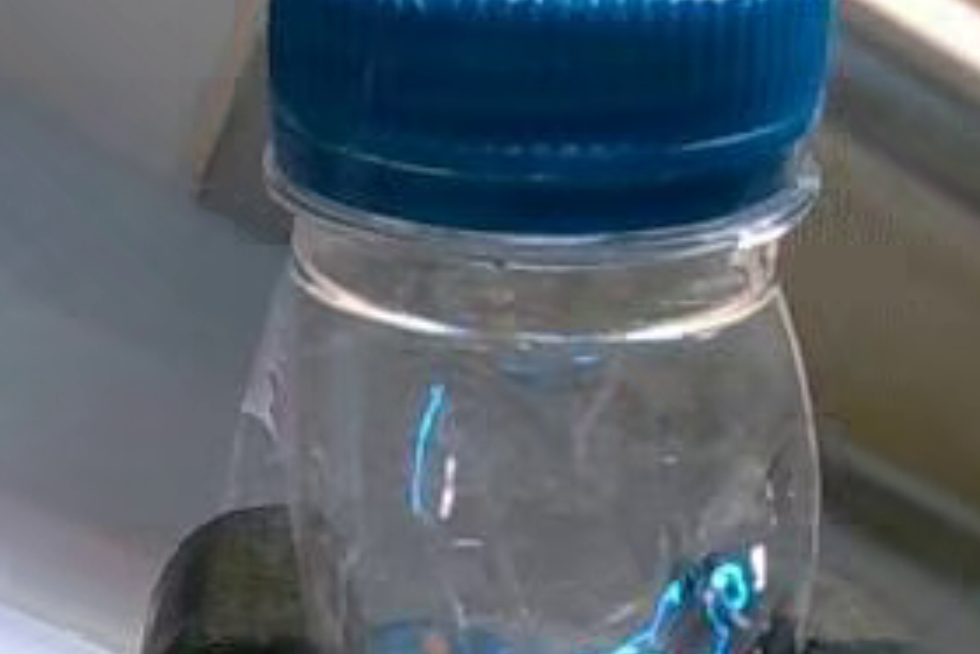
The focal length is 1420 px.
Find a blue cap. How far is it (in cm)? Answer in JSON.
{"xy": [509, 68], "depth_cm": 6.5}
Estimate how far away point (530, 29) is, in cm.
6.4
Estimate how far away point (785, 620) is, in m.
0.08
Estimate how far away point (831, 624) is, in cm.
8.2
